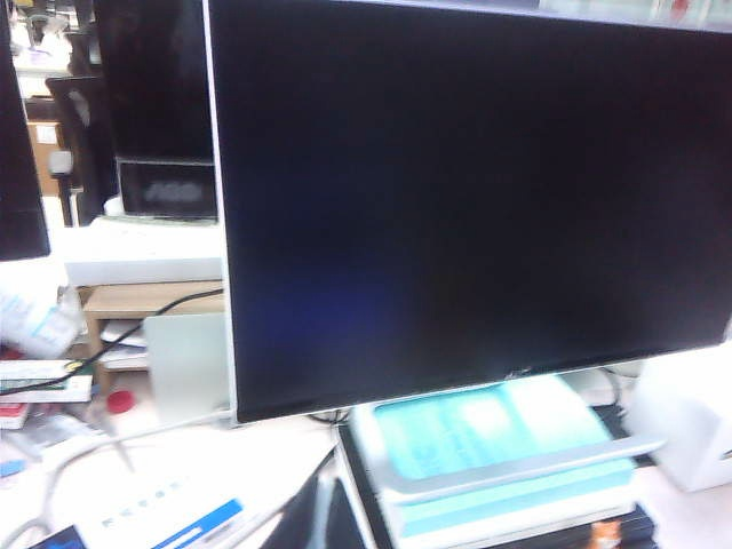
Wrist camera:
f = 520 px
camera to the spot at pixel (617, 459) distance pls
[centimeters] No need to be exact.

That's 54 cm.

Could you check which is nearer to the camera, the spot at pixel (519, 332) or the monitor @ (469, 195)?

Pretty sure it's the monitor @ (469, 195).

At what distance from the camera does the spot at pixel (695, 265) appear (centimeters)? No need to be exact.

49 cm, roughly.

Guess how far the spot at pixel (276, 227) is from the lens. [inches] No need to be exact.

I'd estimate 14 in.

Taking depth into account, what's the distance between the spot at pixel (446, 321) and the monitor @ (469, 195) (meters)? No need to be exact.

My estimate is 0.11 m.

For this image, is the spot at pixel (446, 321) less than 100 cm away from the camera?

yes

